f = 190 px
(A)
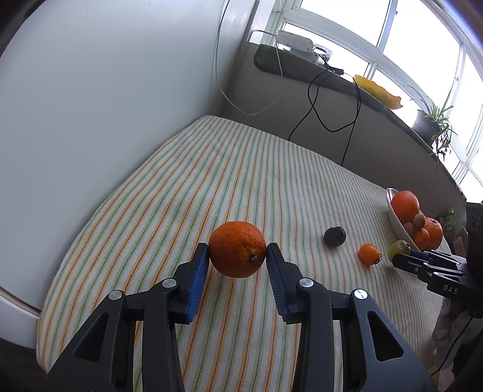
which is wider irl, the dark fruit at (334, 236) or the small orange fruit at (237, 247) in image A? The small orange fruit
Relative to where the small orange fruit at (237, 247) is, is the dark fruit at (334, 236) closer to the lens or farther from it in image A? Farther
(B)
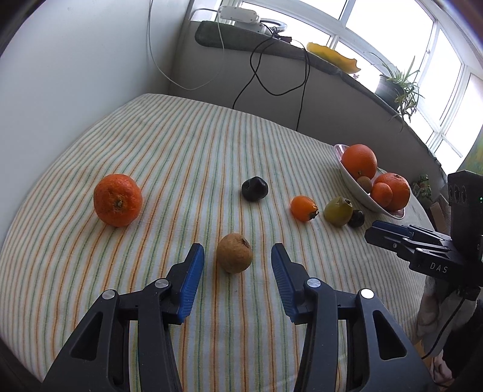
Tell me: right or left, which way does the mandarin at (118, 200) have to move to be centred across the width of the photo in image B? Right
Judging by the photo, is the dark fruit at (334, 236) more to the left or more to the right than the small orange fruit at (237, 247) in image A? Right
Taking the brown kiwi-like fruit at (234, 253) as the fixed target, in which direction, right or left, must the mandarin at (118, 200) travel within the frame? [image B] Right
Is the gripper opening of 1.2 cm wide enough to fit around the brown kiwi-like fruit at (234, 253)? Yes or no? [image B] No
